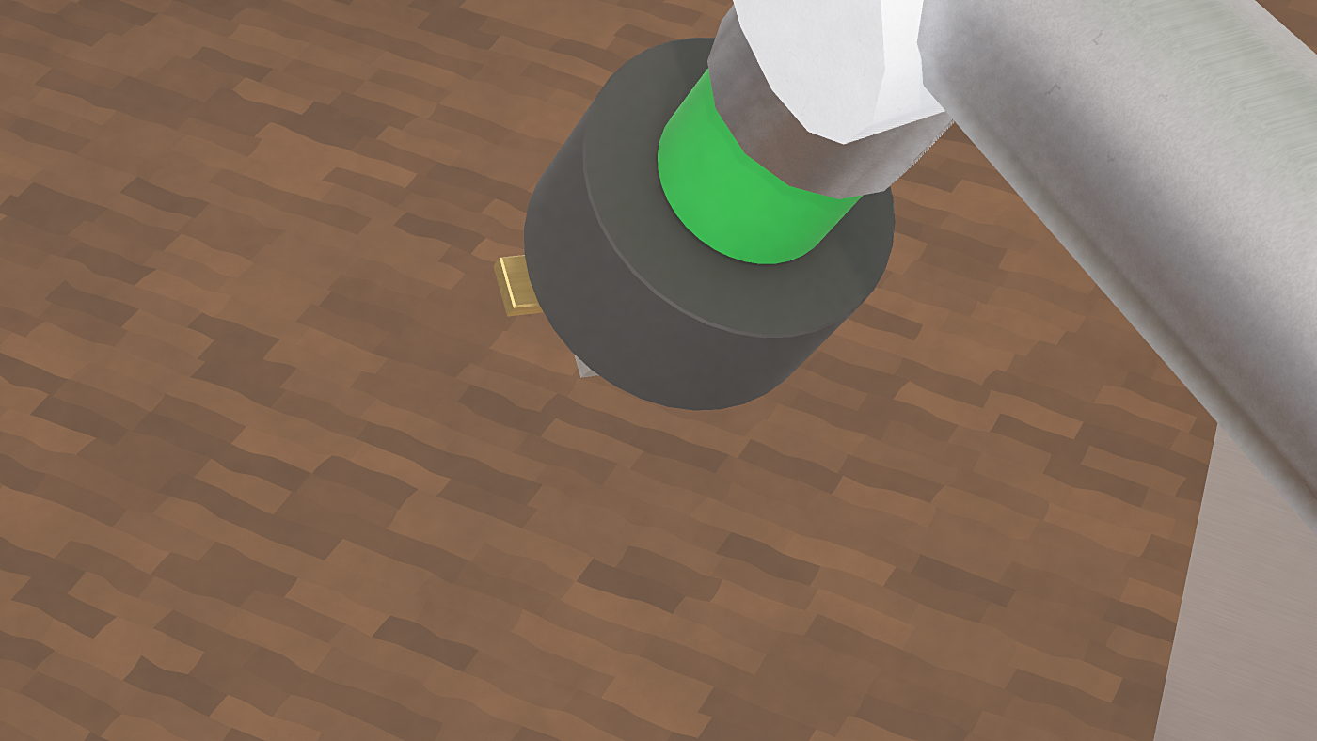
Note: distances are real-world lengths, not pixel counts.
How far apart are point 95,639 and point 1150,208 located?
143.9 centimetres

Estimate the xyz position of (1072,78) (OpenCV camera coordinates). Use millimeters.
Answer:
(72, -51, 438)

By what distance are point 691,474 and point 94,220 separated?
57.7 cm

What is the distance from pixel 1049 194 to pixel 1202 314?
50 millimetres

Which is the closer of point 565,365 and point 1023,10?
point 1023,10

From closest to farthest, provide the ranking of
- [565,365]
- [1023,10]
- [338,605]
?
1. [1023,10]
2. [338,605]
3. [565,365]

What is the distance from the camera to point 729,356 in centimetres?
60.7

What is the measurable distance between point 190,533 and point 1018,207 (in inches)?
28.96

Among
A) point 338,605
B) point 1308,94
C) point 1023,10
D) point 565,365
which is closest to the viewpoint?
point 1308,94

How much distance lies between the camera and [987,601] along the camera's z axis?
177.3 cm

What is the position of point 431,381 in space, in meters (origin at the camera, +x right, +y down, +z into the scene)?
(-0.176, 0.008, 1.942)

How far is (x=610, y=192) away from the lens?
599 mm

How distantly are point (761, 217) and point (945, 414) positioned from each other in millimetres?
1343

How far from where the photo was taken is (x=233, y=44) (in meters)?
2.26

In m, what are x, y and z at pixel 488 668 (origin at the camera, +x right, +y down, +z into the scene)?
(-0.117, 0.206, 1.734)

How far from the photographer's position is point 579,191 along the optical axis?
60.2 centimetres

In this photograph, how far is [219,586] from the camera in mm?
1791

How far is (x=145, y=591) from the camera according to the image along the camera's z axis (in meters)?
1.79

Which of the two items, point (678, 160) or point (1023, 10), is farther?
point (678, 160)

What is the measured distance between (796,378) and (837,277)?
4.362 ft

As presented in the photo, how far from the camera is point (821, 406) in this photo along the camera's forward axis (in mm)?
1918

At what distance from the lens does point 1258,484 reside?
0.73 metres
